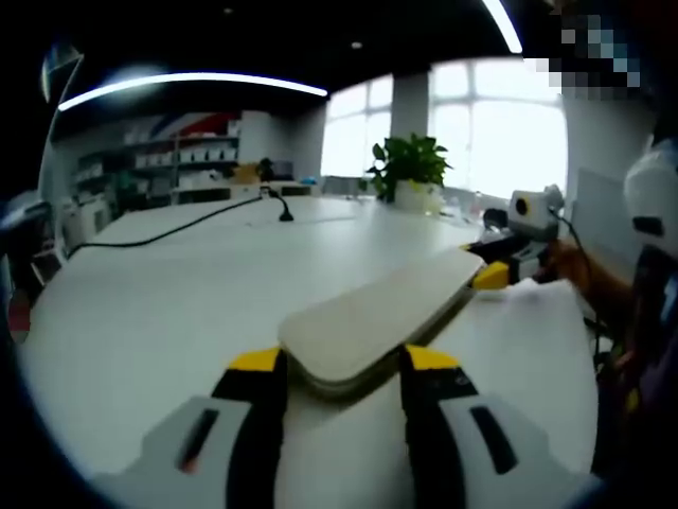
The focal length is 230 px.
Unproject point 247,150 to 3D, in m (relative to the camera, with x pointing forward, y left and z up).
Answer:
(4.197, 2.162, 2.249)

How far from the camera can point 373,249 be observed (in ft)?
1.149

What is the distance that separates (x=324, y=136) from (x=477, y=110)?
298.6 cm

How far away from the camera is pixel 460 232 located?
0.571 meters

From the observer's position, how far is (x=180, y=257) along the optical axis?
0.807ft

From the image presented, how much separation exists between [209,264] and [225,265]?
23 millimetres

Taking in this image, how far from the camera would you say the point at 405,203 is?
2.996ft

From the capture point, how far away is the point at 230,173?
264.9 centimetres

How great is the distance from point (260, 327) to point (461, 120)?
282.5 centimetres

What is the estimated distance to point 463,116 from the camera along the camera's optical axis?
1.955 meters

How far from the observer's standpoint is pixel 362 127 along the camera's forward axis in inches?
126.81

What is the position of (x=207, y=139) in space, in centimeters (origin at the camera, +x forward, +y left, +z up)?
(350.7, 286.4, 232.9)

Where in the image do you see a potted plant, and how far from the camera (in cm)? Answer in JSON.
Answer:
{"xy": [408, 164], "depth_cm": 89.4}

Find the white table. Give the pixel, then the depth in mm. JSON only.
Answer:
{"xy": [159, 308], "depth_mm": 139}

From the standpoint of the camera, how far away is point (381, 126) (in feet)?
9.665

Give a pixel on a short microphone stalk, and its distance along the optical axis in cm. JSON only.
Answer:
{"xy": [286, 212], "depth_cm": 49.0}

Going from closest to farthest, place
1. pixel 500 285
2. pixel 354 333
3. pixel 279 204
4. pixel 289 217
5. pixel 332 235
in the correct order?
pixel 354 333 → pixel 500 285 → pixel 332 235 → pixel 289 217 → pixel 279 204

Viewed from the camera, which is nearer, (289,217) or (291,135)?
(289,217)

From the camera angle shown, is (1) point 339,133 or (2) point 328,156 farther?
(2) point 328,156

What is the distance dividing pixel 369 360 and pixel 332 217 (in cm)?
51.2
